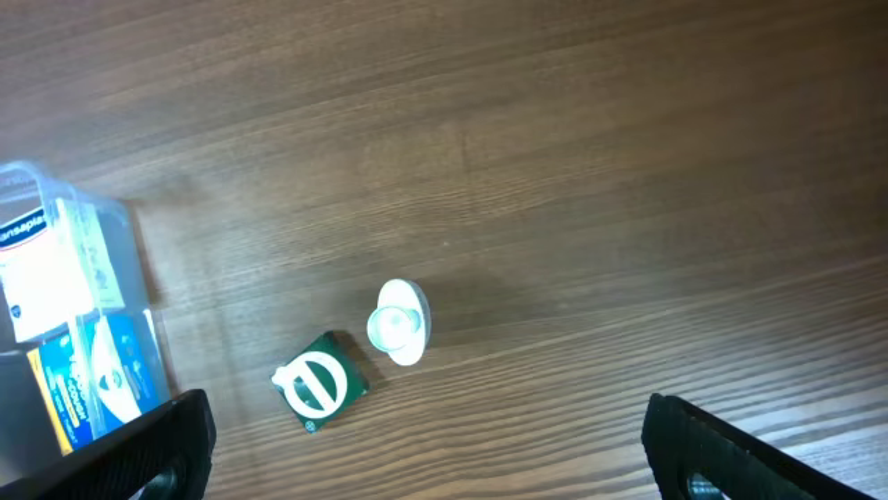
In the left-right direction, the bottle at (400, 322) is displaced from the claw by 2.6 centimeters left.
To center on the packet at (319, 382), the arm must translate left.
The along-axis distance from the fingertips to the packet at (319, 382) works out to 23.0 centimeters.
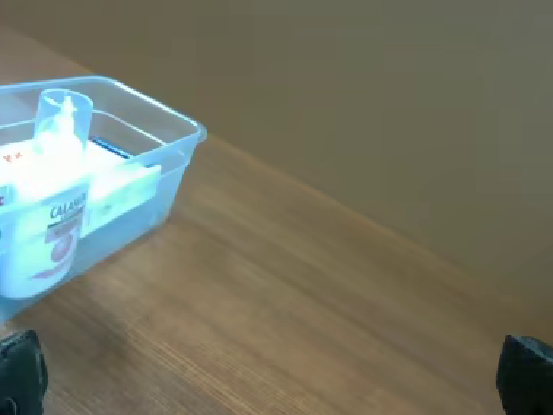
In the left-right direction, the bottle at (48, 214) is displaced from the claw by 14.1 centimeters left.
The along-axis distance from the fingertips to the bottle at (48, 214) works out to 17.4 centimeters.
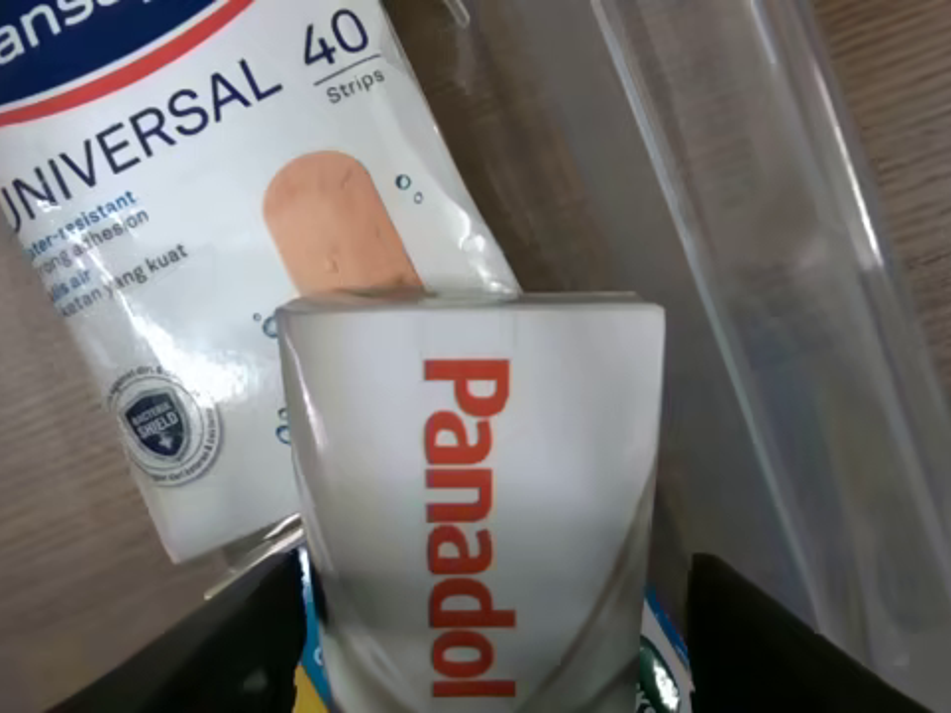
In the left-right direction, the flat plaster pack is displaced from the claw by 5.3 centimeters left.
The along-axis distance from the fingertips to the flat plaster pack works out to 2.9 centimeters.
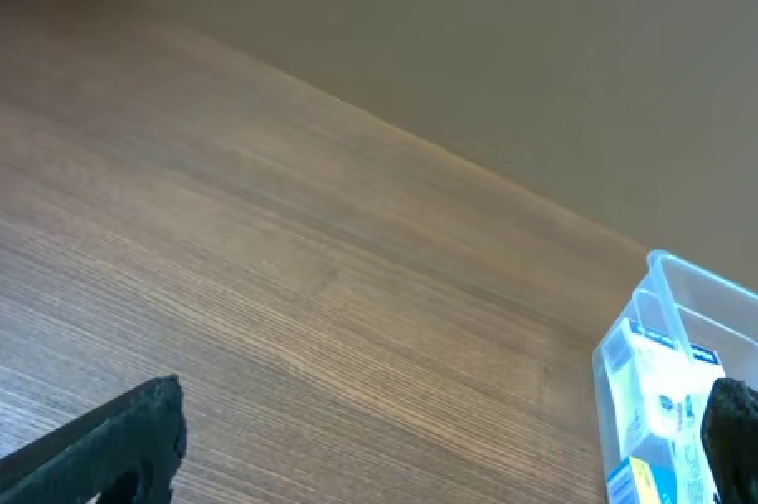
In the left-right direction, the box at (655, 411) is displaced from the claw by 11.8 centimeters right.
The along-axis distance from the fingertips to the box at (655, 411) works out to 15.2 centimeters.
